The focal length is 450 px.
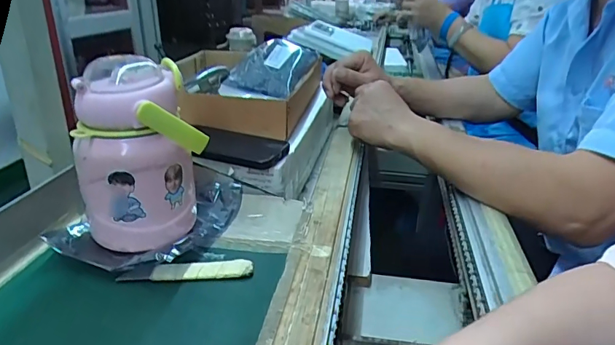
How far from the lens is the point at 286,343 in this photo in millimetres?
325

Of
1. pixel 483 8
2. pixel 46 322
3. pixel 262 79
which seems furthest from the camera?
pixel 483 8

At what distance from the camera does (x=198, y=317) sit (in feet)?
1.150

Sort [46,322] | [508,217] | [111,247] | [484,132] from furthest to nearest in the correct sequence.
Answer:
[484,132] → [508,217] → [111,247] → [46,322]

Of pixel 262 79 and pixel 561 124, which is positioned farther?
pixel 262 79

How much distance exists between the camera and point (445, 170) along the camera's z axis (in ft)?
1.786

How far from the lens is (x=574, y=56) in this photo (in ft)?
2.007

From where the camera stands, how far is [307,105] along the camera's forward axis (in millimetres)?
680

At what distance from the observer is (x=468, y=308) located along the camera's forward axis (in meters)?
0.452

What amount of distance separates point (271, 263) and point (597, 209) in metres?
0.319

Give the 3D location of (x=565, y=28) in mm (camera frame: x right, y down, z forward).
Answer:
(380, -213, 661)

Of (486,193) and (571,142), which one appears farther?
(571,142)

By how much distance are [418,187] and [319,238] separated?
600mm

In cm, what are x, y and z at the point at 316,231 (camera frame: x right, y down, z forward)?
(0.9, 6.1, 46.6)

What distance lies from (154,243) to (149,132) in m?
0.104

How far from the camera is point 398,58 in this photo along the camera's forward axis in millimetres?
1831

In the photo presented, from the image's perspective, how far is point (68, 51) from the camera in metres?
2.095

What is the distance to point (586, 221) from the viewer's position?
0.442m

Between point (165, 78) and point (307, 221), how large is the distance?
20.2 cm

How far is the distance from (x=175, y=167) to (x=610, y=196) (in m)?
0.411

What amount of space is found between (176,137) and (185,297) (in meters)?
0.140

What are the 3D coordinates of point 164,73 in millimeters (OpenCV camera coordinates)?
(-132, -91, 414)

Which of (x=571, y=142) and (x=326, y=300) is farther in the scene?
(x=571, y=142)
